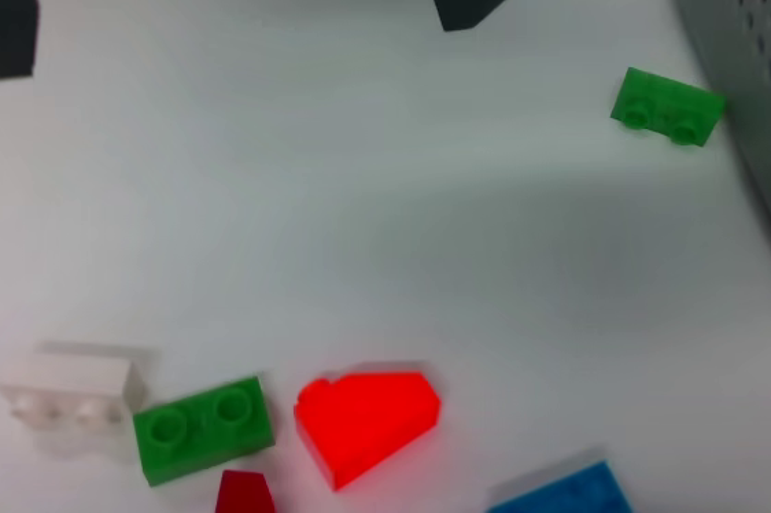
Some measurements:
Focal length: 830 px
[INFO] the green block at 199,431 - width (centimeters): 1.7
[INFO] the green block at 199,431 distance from viewpoint (centimeters): 19.8
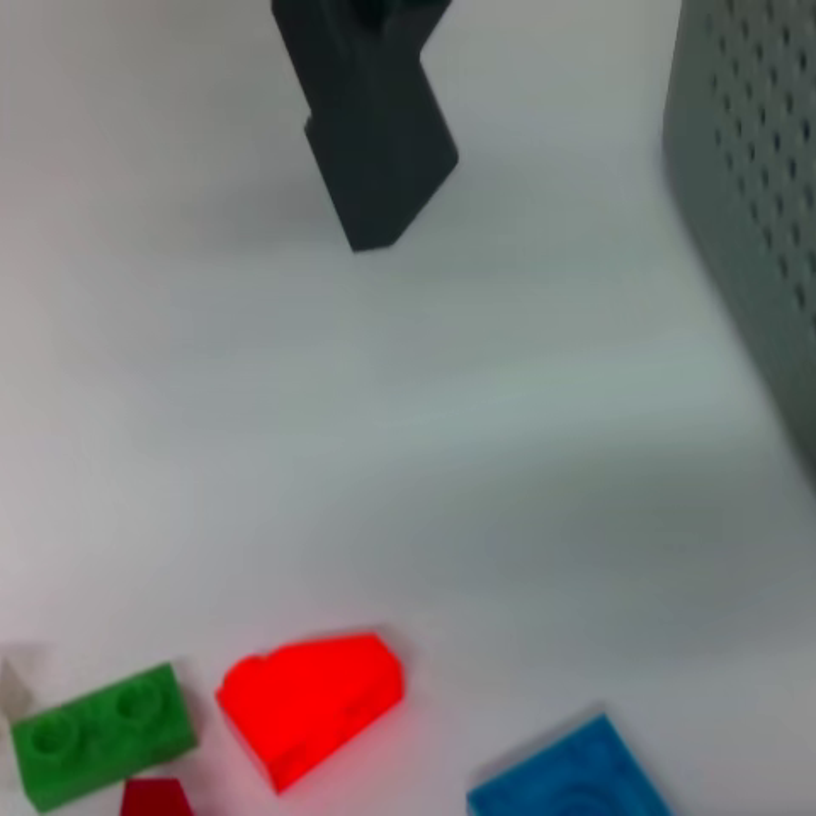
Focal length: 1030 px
[INFO] the green block at 82,747 distance from viewpoint (centimeters): 19.2
